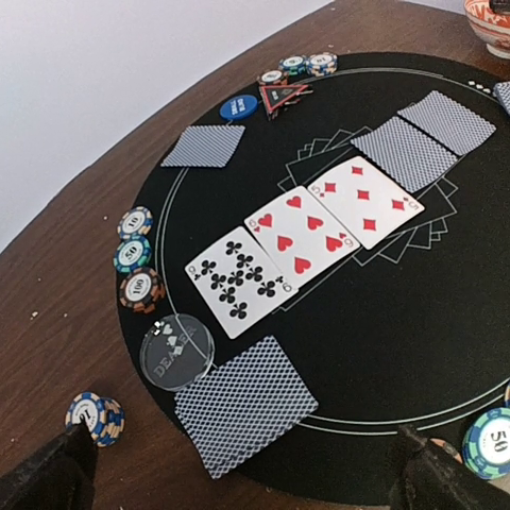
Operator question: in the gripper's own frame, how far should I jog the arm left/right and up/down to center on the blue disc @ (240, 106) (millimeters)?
The in-plane displacement from the gripper axis to the blue disc @ (240, 106) amounts to 1 mm to the left and 95 mm up.
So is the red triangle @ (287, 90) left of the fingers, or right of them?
The red triangle @ (287, 90)? right.
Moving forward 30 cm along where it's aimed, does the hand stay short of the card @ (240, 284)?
No
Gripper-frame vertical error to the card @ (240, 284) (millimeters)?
In the tool frame, the vertical correction needed to align with the card @ (240, 284) is 41 mm down.
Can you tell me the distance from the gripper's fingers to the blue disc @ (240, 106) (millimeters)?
My estimate: 397 mm.
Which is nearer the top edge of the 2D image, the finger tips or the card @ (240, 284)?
The card @ (240, 284) is nearer the top of the 2D image than the finger tips.
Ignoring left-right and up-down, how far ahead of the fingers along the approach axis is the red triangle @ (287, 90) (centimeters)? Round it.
Approximately 37 cm.
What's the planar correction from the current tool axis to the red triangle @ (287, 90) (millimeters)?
You'd move 54 mm to the right and 115 mm up.
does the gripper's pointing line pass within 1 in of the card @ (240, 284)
No
